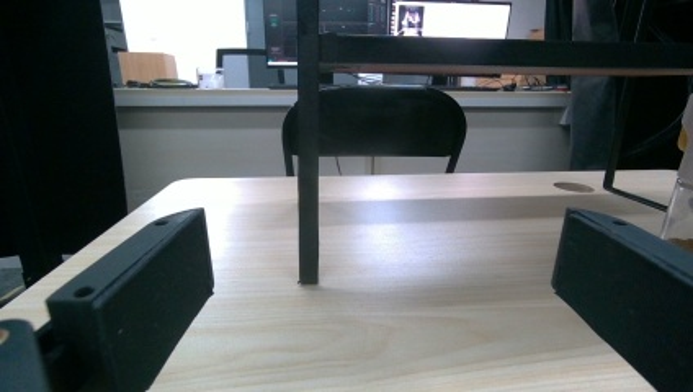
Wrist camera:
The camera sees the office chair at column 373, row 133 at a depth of 79.9 cm.
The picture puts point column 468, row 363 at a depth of 20.2 cm.
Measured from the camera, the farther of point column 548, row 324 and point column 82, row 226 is point column 82, row 226.
